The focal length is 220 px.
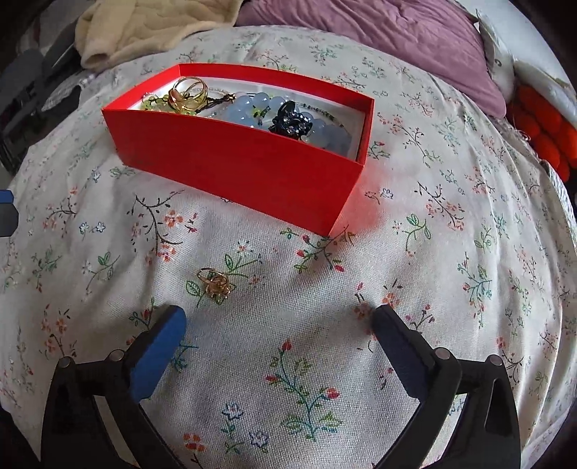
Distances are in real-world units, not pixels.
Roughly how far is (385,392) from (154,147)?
0.637 ft

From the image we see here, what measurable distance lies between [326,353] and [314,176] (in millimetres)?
83

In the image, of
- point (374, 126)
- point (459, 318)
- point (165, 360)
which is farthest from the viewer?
point (374, 126)

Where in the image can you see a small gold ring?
(213, 283)

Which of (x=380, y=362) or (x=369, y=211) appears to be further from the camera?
(x=369, y=211)

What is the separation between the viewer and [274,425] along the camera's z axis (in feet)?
0.25

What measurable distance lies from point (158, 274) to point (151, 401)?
0.07 meters

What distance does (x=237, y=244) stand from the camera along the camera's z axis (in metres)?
0.12

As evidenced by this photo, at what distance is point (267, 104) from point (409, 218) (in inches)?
4.90

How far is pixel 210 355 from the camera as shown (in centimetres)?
9.4

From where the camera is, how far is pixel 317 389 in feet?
0.28

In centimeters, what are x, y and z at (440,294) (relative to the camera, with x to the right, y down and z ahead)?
(9.8, 3.2, 10.9)

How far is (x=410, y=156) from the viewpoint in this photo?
172mm

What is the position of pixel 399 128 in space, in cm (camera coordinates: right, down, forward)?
(12.6, -12.4, 19.1)

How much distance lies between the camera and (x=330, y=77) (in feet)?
0.77

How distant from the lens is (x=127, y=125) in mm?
106

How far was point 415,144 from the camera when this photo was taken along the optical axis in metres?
0.18

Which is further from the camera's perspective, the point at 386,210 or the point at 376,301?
the point at 386,210
